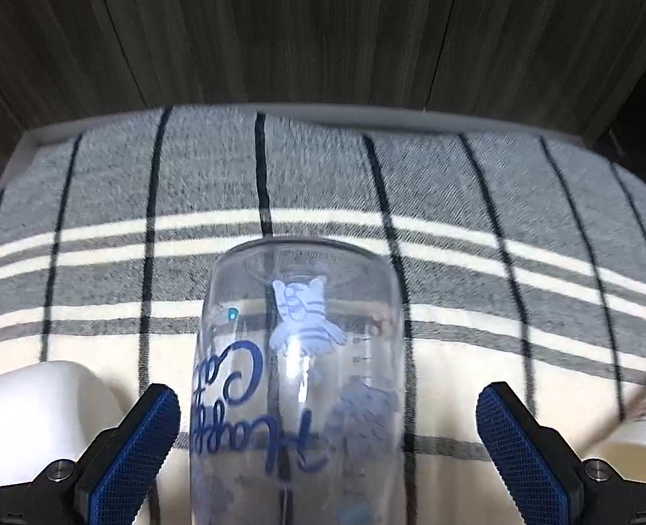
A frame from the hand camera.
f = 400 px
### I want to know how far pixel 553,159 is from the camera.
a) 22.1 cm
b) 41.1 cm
a

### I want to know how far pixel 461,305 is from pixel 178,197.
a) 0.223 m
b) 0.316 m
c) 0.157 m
c

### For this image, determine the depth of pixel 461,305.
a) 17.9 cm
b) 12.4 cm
a

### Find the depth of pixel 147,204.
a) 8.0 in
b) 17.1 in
a

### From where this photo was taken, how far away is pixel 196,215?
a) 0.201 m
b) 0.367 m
a

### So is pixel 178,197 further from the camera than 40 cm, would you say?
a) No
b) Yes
a

